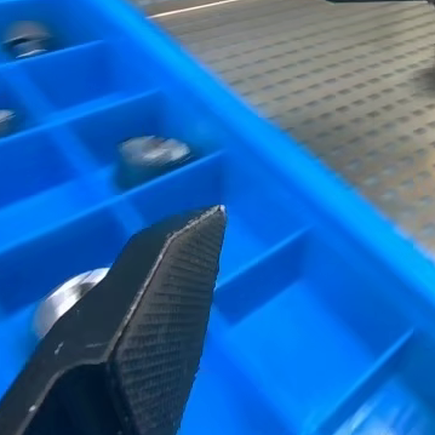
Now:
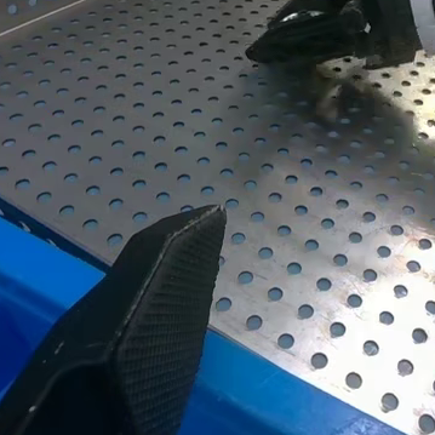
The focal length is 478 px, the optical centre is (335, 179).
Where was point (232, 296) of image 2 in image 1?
hidden
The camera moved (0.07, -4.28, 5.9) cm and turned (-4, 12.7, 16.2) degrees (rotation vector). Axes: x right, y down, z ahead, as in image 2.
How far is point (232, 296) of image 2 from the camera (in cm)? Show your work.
Same point in image 1: hidden, so can't triangulate
Depth ≈ 20.1 cm
